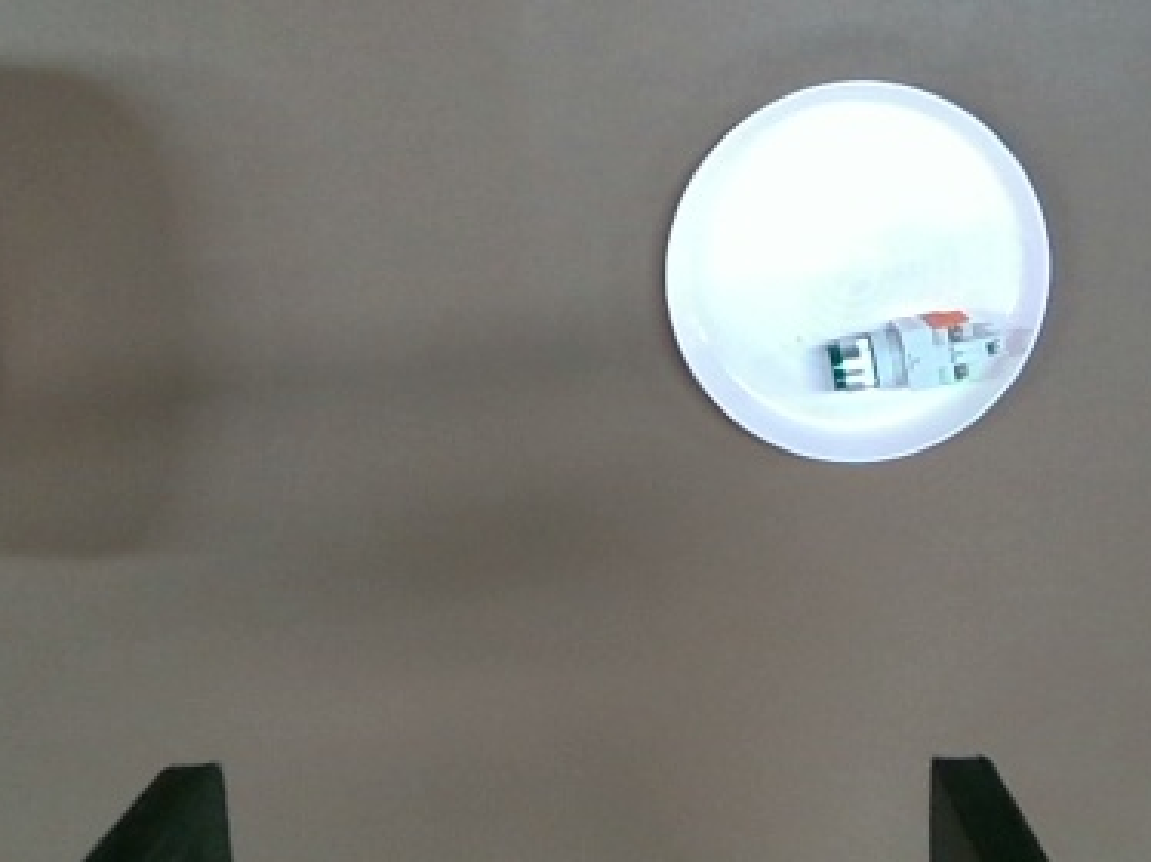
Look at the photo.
Edge to edge, how wide is the white plate, in centimeters? Answer in JSON. -> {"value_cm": 18.5}
